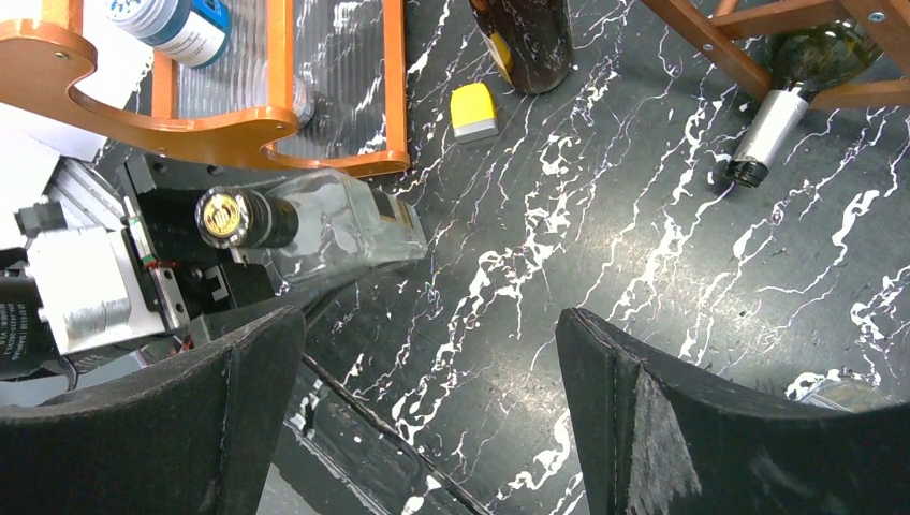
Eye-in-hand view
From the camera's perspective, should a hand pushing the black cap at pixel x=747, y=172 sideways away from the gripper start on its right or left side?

left

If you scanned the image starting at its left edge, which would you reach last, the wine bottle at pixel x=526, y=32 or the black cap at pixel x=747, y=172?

the black cap

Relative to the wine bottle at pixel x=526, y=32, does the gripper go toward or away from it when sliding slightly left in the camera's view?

away from

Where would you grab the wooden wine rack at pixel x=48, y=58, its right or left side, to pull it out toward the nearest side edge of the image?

left

